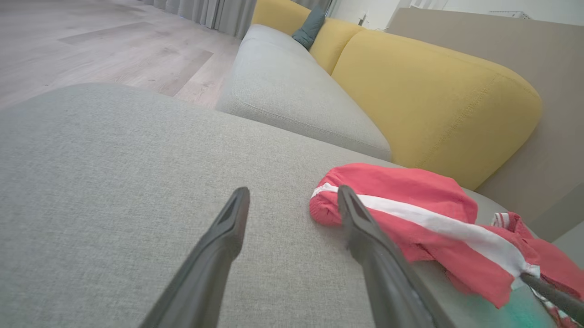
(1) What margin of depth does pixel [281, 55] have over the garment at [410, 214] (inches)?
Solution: 35.1 inches.
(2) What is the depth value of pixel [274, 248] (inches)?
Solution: 8.0 inches.
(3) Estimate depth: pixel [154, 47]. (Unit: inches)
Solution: 64.3 inches.
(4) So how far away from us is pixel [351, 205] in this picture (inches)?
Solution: 3.6 inches.
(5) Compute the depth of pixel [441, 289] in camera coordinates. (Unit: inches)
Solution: 9.5 inches.
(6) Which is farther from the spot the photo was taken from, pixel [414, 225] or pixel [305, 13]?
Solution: Pixel [305, 13].
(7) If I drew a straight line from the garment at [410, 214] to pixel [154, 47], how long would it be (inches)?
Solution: 81.9 inches.
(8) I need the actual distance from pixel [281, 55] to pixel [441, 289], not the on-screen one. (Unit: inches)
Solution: 45.0 inches.
